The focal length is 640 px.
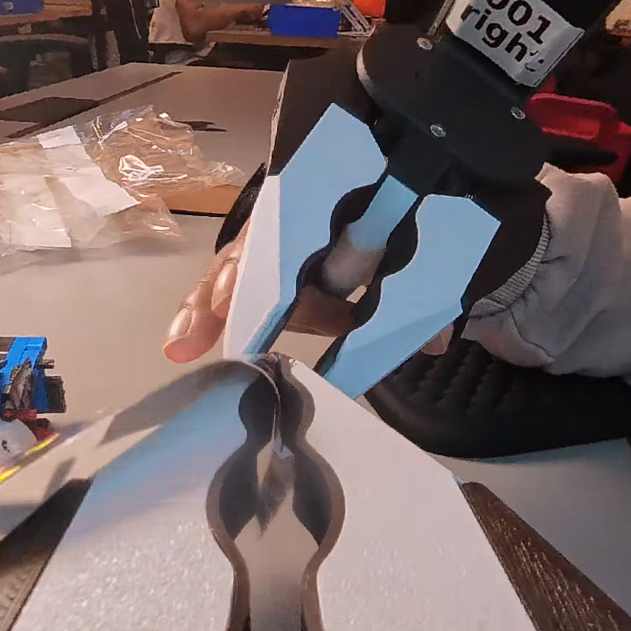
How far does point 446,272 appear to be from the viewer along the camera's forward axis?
19.2 centimetres

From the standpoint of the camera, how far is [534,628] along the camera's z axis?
0.230 feet

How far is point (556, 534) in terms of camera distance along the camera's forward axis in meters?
0.302

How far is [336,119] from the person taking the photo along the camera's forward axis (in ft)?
0.686

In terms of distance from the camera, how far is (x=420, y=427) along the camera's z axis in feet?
1.166

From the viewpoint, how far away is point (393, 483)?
0.308 feet
